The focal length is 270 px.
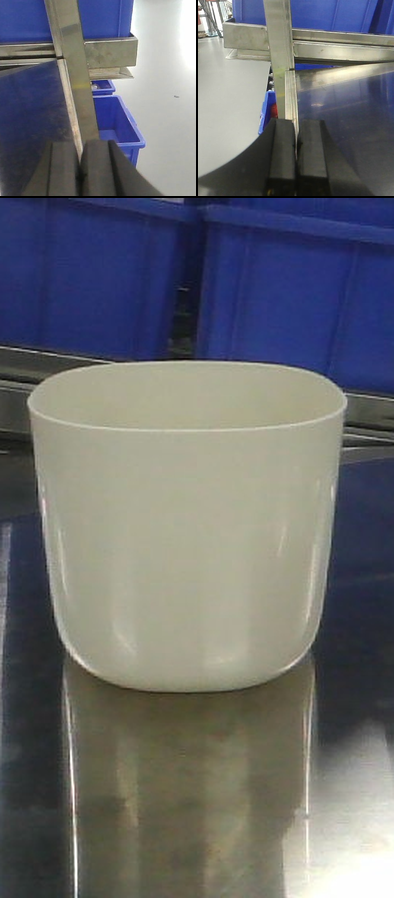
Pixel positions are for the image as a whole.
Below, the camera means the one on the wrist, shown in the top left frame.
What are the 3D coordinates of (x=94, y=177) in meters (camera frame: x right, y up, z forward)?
(-0.001, -0.028, 0.095)

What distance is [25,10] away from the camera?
56.3 centimetres

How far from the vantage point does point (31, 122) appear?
376mm

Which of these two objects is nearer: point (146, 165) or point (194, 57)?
point (146, 165)

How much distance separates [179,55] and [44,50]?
1653 mm

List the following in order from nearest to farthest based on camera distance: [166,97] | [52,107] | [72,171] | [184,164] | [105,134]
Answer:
[72,171], [52,107], [184,164], [105,134], [166,97]

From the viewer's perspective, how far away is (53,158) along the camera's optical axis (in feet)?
0.335

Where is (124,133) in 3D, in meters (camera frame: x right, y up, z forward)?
(0.109, -0.145, 1.127)

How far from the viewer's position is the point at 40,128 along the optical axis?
36.2 cm

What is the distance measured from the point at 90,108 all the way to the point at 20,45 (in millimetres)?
204

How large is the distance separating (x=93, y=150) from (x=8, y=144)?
0.847ft

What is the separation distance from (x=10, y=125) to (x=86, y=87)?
24.2 cm

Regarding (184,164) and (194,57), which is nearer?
(184,164)

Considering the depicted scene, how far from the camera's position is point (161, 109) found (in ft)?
5.029

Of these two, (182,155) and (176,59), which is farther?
(176,59)

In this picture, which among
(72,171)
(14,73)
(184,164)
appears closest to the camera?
(72,171)

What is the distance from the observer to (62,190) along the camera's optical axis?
8.7 cm

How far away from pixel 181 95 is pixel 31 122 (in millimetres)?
1373

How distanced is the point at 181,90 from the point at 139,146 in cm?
81.7

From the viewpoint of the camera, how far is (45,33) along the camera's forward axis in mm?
588

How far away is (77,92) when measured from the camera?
590mm

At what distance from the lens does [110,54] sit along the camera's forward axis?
2.012 ft

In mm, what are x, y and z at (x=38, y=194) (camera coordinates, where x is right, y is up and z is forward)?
(-18, -30, 85)
